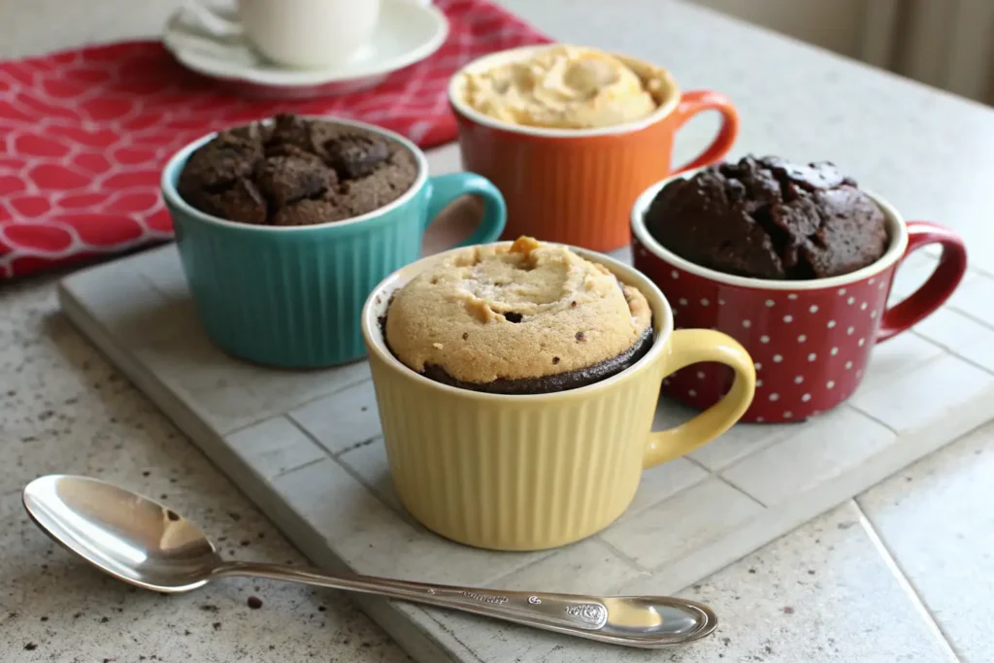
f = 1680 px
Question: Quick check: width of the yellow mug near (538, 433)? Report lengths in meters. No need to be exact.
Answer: I'd say 0.10 meters.

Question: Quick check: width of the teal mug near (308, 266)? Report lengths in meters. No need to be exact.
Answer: I'd say 0.10 meters.

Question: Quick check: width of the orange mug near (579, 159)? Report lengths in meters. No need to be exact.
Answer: I'd say 0.10 meters.

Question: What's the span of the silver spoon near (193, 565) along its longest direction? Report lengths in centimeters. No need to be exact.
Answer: around 19 centimeters

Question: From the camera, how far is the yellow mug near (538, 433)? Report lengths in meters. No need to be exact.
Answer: Its depth is about 0.45 meters.

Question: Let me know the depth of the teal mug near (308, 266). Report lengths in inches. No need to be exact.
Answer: 21 inches.

